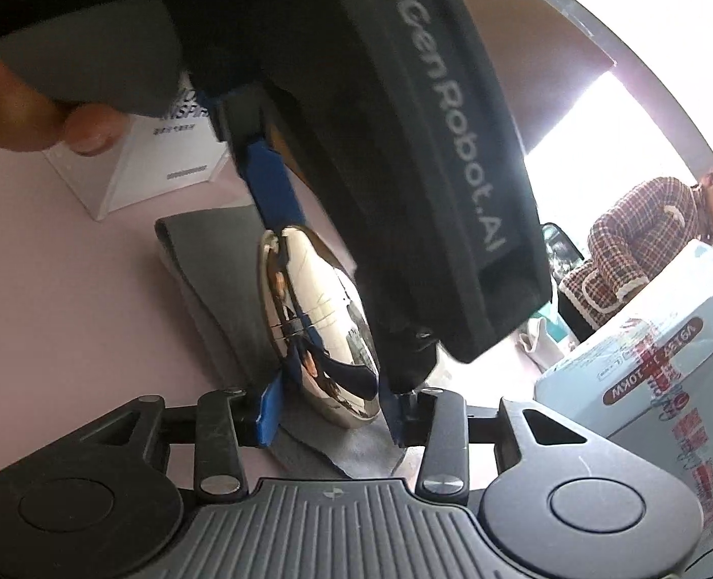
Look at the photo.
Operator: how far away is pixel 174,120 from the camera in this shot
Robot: I'd estimate 18.4 centimetres.
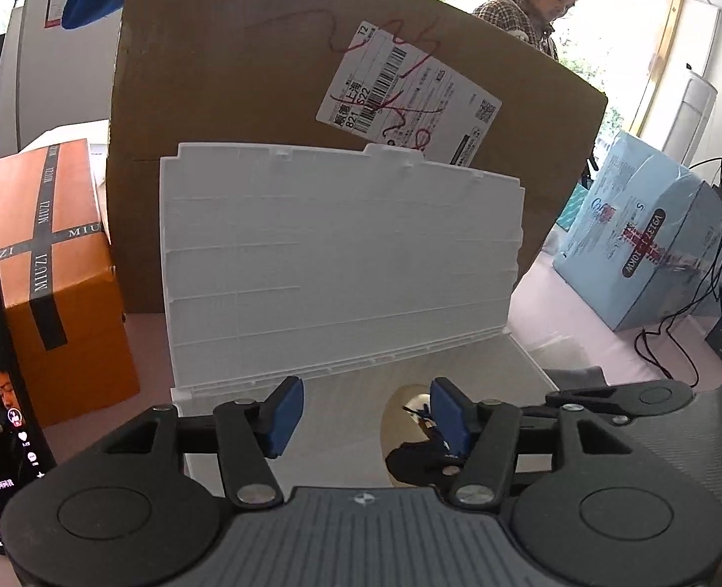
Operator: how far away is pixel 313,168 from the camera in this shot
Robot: I'd estimate 14.3 centimetres.
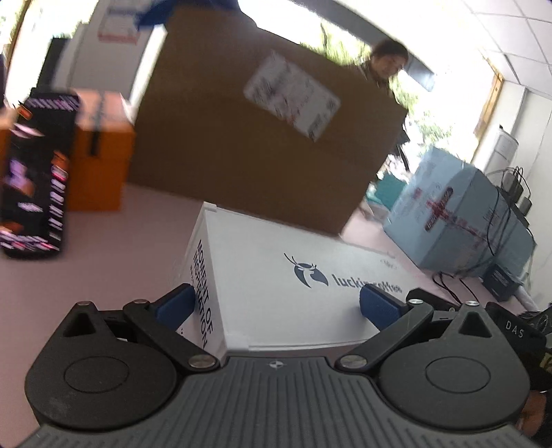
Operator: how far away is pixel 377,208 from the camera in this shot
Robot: I'd estimate 74.7 centimetres.
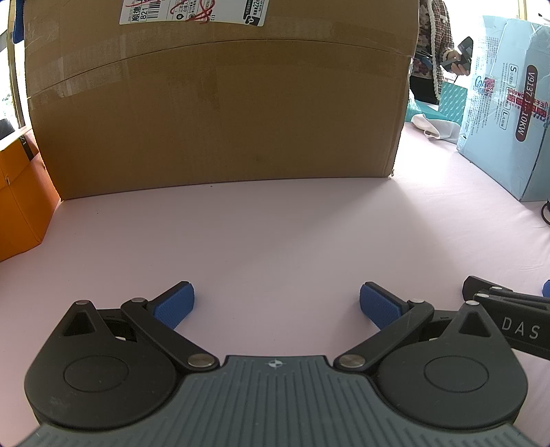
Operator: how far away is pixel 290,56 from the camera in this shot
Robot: I'd estimate 15.6 centimetres.
